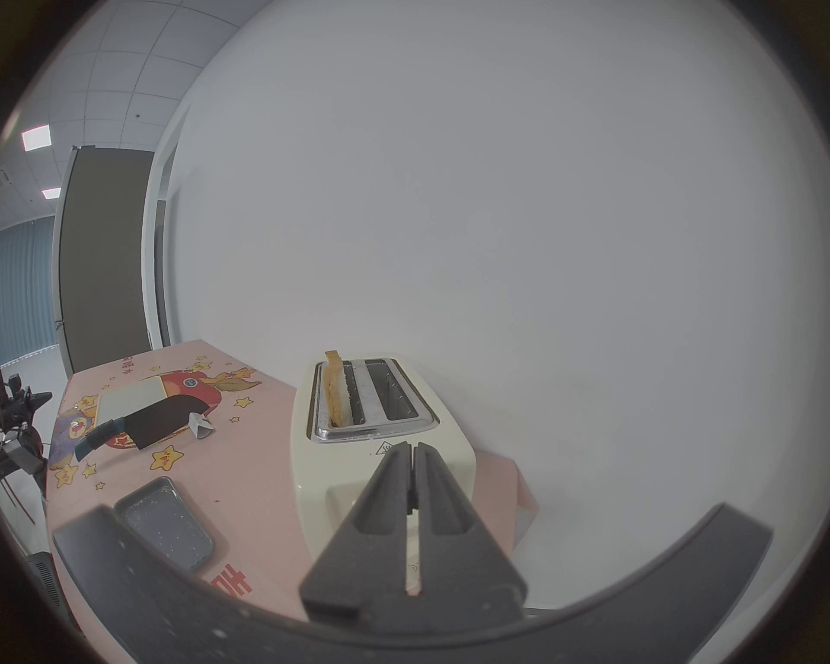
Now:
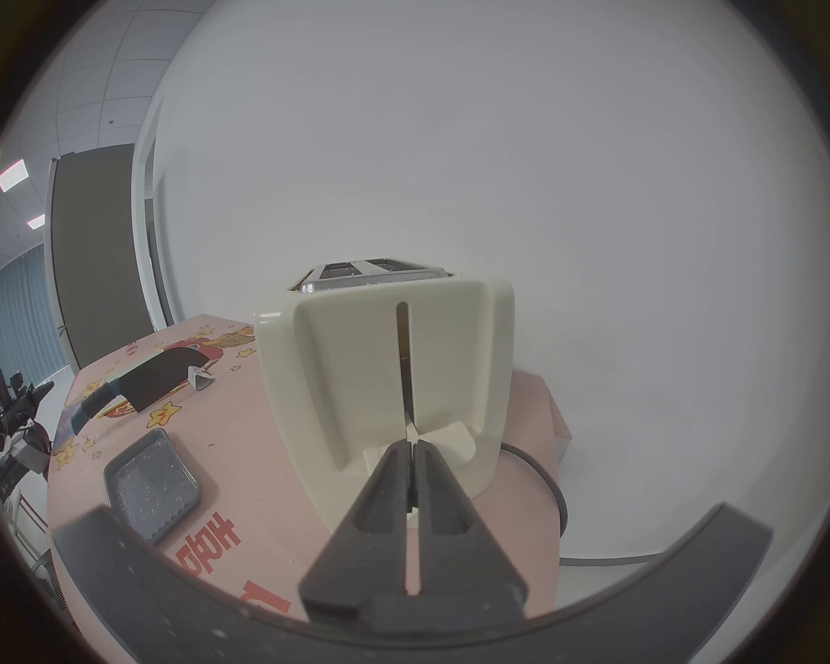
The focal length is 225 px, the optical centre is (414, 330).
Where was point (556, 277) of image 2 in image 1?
[534, 381]
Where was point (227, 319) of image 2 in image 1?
[224, 353]
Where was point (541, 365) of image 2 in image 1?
[513, 450]
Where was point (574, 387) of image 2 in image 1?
[542, 470]
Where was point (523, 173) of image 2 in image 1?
[516, 287]
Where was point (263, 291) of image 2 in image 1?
[265, 341]
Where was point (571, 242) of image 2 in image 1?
[551, 352]
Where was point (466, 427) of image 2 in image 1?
hidden
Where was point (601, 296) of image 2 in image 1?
[573, 399]
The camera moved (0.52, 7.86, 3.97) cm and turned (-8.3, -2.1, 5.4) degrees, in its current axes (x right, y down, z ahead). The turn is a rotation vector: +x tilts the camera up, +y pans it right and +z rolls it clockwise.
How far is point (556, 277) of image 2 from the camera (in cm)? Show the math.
In image 1: (534, 381)
Lens distortion: too large to triangulate
Depth ≈ 24.6 cm
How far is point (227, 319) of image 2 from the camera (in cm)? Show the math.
In image 1: (224, 353)
Lens distortion: too large to triangulate
Depth ≈ 59.2 cm
